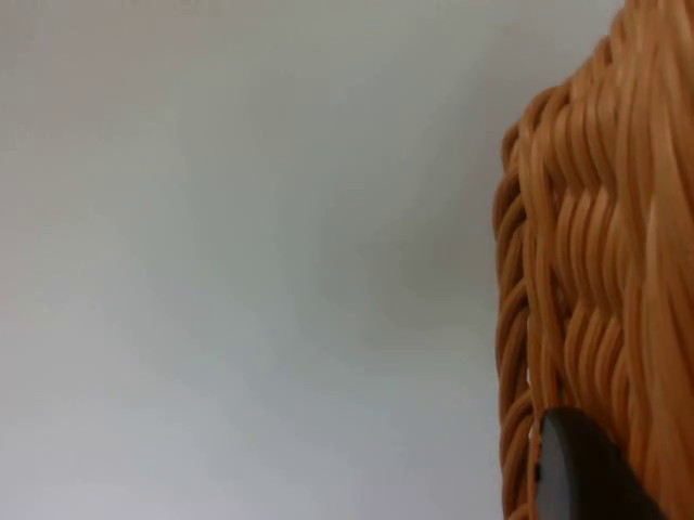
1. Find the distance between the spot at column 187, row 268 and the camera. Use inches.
9.7 inches
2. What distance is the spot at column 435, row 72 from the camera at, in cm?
30.3 centimeters
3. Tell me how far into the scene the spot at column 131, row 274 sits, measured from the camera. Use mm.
238 millimeters
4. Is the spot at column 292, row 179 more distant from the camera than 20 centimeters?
yes
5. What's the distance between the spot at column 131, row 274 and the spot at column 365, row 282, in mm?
96 millimeters
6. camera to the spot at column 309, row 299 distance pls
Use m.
0.272 meters
